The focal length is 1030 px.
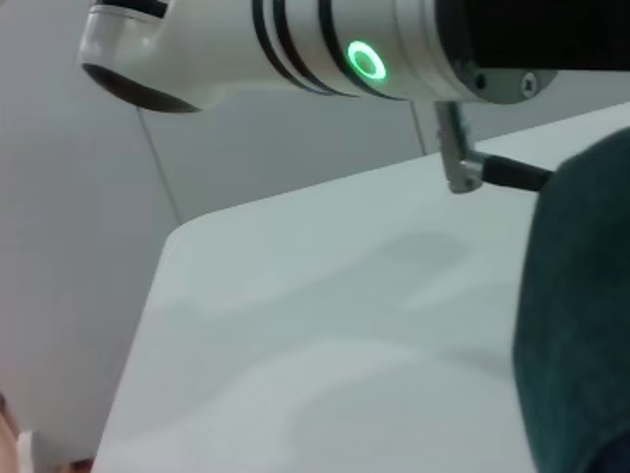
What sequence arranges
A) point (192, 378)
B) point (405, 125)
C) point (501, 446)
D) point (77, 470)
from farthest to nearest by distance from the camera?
1. point (77, 470)
2. point (405, 125)
3. point (192, 378)
4. point (501, 446)

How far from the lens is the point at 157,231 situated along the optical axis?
1507 millimetres

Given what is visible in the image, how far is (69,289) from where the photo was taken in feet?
5.23

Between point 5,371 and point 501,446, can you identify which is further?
point 5,371

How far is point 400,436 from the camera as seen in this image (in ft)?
1.36

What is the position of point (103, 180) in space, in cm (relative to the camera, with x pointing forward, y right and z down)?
(147.5, -29.6, -7.9)

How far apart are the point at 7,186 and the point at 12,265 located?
139mm

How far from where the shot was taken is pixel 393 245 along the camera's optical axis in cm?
55.9

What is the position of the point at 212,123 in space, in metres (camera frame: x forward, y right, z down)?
(1.380, -0.136, -0.150)

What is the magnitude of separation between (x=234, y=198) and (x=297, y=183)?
3.59 inches

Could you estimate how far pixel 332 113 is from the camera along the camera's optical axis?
4.472 feet

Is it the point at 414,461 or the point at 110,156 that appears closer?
the point at 414,461

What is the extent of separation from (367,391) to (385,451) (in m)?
0.04

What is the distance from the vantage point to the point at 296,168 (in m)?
1.40

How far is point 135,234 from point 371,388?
110.7 centimetres

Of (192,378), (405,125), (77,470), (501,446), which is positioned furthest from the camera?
(77,470)

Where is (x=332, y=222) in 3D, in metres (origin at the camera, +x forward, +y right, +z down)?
(0.606, 0.010, -0.008)

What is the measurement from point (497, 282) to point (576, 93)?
2.932 ft

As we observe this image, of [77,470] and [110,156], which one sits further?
[77,470]

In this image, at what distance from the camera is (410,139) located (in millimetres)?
1373

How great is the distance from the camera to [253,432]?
447 mm

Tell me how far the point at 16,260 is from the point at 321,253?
1100mm

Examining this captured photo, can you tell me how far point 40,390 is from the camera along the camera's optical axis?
5.634ft
